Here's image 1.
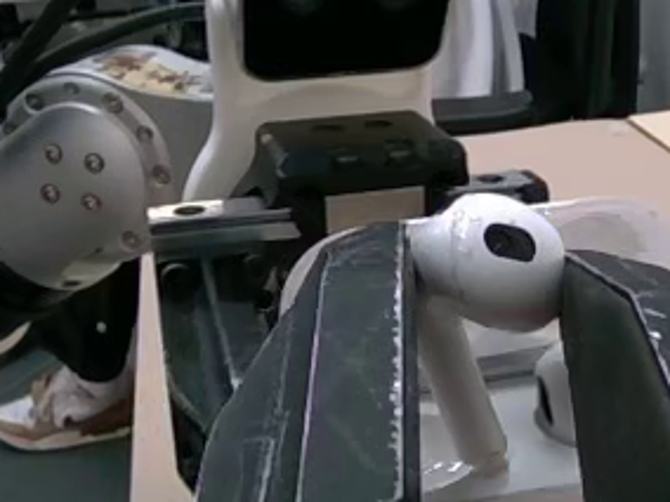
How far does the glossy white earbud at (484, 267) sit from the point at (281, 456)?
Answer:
~39 mm
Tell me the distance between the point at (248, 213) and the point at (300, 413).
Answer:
My estimate is 108 mm.
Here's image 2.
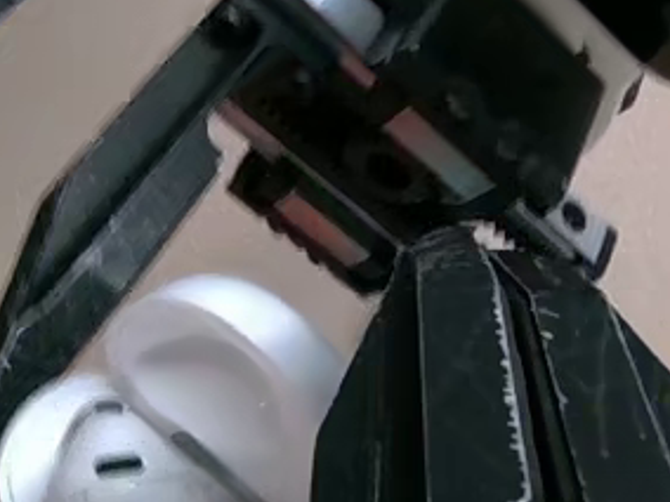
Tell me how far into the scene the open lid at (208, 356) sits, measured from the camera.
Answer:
Around 113 mm.
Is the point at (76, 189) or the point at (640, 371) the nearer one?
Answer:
That would be the point at (640, 371).
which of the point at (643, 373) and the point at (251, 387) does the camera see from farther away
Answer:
The point at (251, 387), I'd say.
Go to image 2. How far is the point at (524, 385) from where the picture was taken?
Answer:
The point at (524, 385) sits about 68 mm away.
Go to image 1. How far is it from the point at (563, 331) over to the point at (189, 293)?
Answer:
I'd say 89 mm.
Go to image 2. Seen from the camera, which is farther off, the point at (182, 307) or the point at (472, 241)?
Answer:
The point at (182, 307) lies farther out.
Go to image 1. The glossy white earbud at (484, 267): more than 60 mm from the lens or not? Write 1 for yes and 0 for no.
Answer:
1
